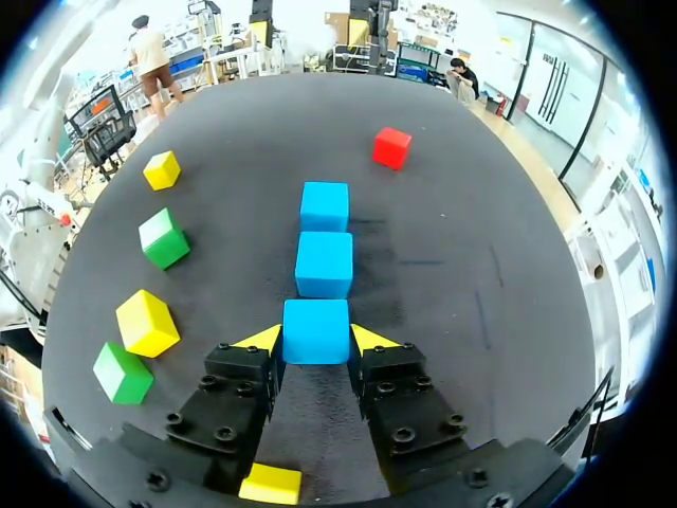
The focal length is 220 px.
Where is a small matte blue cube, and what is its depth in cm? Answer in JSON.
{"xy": [315, 323], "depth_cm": 9.5}
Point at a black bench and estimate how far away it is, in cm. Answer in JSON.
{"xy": [476, 266], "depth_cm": 14.9}
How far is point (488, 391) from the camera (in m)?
0.095
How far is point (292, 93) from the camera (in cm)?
33.8
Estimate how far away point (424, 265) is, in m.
0.150
